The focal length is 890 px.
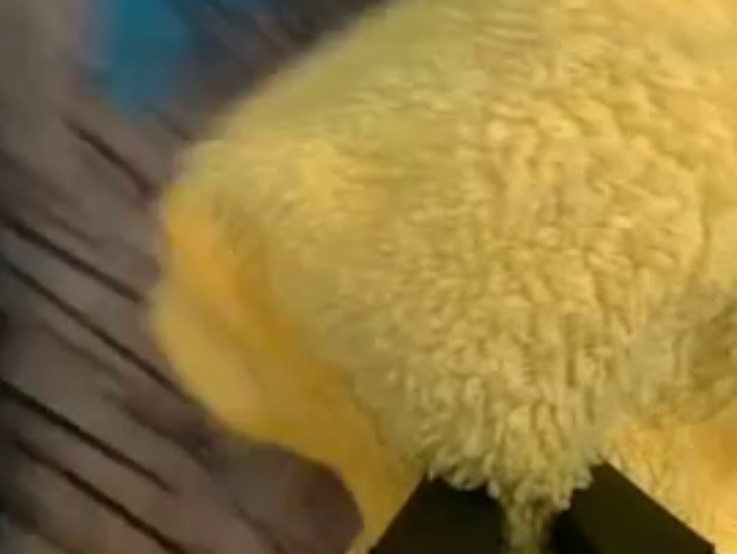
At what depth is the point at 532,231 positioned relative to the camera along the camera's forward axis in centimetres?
10.6

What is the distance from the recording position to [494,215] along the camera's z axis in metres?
0.11

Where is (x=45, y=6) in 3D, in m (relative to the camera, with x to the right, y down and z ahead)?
(-0.147, -0.123, 0.427)

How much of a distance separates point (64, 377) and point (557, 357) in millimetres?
330

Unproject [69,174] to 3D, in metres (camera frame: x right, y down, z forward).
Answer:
(-0.130, -0.045, 0.405)

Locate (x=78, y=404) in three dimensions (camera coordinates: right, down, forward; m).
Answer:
(-0.122, 0.054, 0.383)

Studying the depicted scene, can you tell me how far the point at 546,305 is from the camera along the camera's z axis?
101 mm

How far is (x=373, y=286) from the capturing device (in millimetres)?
106

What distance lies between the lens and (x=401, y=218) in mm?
110

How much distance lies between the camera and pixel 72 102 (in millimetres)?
410

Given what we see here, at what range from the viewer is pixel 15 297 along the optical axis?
40.8 centimetres

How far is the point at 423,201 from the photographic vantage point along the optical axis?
11.0cm

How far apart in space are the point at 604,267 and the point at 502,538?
38 millimetres

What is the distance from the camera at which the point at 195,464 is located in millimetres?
354
